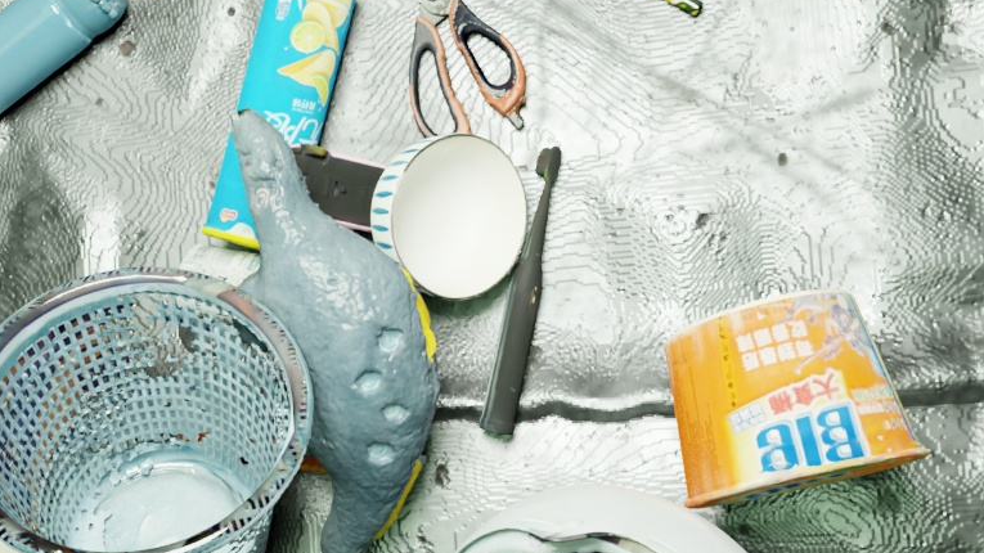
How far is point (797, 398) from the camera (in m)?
0.701
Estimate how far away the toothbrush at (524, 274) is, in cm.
86.1
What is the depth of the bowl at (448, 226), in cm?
84.9
